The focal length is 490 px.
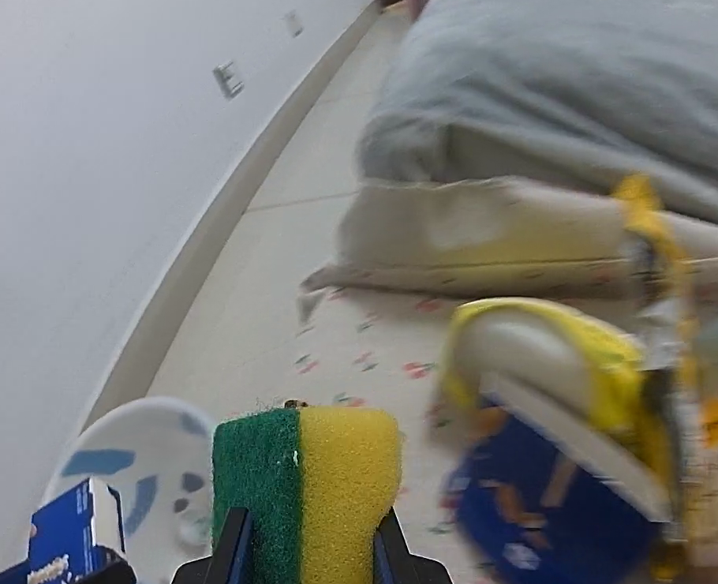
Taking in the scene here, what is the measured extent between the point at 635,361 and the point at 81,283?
0.811 m

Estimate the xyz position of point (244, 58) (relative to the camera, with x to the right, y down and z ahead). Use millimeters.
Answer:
(-303, -691, 1269)

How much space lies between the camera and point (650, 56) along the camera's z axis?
247 millimetres

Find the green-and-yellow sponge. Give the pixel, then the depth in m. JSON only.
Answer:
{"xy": [309, 522], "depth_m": 0.094}

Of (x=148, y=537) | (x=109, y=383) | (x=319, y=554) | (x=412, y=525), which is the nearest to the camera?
(x=319, y=554)

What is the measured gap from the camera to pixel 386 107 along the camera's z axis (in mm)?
295

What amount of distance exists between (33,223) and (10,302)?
13.7 cm

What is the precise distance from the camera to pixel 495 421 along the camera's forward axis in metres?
0.196

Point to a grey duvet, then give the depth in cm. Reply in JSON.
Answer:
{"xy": [625, 80], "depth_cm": 24.1}

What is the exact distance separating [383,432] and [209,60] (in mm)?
1265

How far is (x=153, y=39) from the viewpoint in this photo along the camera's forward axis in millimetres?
944

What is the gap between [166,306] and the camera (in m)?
0.899

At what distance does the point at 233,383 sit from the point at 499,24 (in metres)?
0.651

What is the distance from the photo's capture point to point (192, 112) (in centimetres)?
105.0

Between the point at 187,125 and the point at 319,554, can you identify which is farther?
the point at 187,125

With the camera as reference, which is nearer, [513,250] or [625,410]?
[625,410]

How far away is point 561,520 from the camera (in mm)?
168

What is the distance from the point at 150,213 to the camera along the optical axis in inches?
35.66

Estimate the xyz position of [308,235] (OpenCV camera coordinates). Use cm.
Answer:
(-10.1, -11.6, 98.7)
